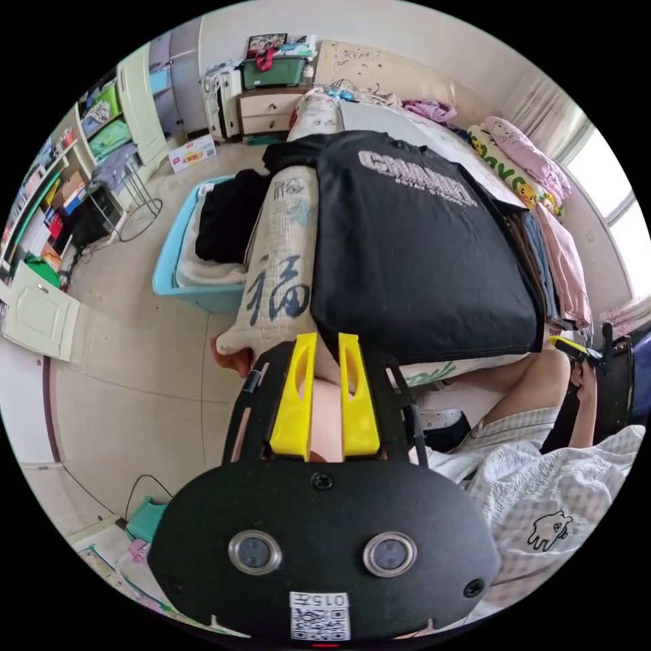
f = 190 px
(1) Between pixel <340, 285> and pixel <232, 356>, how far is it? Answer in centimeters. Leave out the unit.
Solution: 31.7
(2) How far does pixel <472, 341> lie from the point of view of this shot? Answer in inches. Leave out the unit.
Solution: 11.5
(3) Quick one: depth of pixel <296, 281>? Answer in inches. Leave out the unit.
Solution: 10.4
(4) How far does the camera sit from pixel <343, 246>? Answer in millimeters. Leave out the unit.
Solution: 277
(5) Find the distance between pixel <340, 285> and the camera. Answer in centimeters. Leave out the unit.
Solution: 25.6
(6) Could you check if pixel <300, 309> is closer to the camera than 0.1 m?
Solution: no
